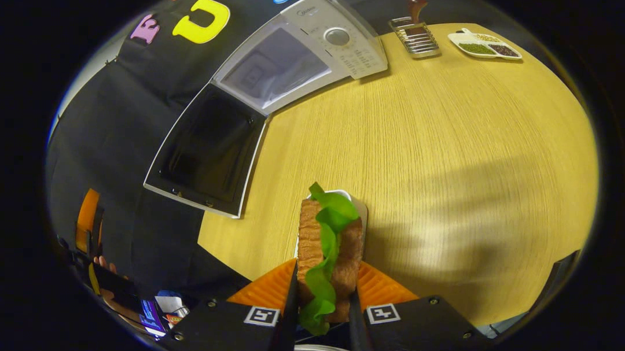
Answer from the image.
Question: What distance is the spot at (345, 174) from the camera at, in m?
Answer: ~0.266 m.

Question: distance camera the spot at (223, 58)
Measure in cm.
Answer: ~62.6 cm.

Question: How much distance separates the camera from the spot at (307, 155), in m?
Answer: ~0.342 m.

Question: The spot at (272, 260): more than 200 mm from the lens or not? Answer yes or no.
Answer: Yes.

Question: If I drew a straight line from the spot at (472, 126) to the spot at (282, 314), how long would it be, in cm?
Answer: ~28.6 cm.

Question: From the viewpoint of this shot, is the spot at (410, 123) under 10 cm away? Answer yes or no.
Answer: No.

